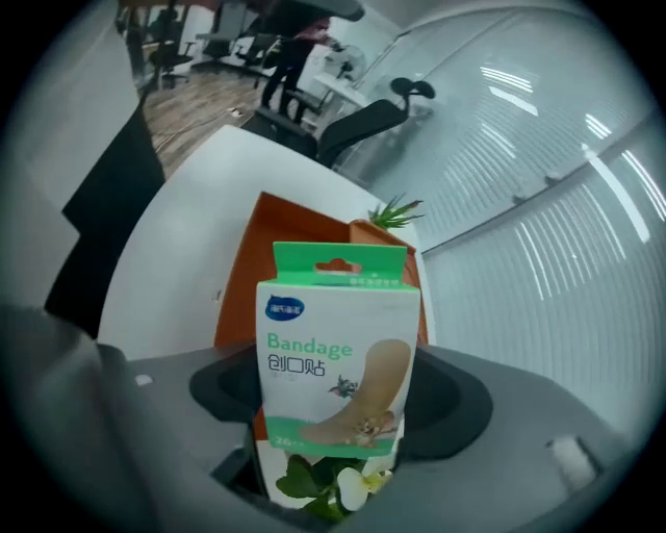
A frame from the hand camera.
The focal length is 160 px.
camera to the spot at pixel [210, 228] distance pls About 0.175 m.
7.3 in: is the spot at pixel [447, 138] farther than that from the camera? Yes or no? Yes.
